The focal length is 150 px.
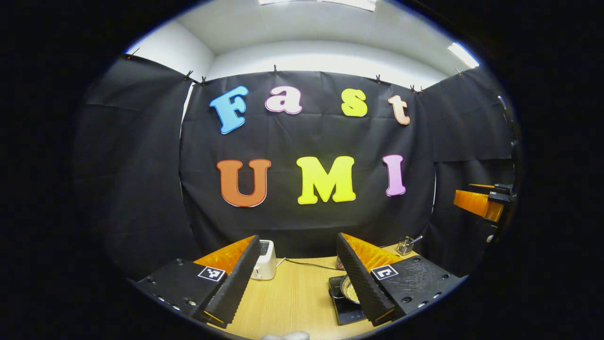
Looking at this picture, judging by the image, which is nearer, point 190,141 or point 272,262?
point 272,262

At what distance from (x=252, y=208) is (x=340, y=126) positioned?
2.373 ft

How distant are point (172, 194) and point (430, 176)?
1623 millimetres

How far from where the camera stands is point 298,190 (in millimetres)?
803

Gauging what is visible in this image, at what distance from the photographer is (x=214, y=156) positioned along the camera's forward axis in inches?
29.60

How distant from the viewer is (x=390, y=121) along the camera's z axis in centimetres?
84.2

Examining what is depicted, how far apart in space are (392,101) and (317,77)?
570 mm

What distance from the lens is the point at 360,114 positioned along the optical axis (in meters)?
0.836

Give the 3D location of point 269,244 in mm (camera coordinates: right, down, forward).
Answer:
(-149, 394, 640)

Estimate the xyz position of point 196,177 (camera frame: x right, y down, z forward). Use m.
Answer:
(-0.611, 0.035, 0.735)

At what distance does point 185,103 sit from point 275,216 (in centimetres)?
100.1

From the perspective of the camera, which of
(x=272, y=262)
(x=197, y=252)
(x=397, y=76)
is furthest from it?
(x=397, y=76)

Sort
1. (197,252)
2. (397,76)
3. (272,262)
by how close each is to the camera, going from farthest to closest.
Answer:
(397,76) → (197,252) → (272,262)

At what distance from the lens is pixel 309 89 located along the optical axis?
80.3 centimetres

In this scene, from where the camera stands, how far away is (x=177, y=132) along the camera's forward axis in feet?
2.086

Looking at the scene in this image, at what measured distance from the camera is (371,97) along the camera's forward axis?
0.847 m

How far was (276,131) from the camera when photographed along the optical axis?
0.787 meters

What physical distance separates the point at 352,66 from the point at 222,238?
1729mm

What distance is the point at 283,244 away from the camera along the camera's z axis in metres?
0.792

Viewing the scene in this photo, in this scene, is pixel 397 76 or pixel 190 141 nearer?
pixel 190 141

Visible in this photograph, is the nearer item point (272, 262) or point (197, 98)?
point (272, 262)

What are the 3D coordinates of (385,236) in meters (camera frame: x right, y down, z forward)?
(0.549, 0.477, 0.787)

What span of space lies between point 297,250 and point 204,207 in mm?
626
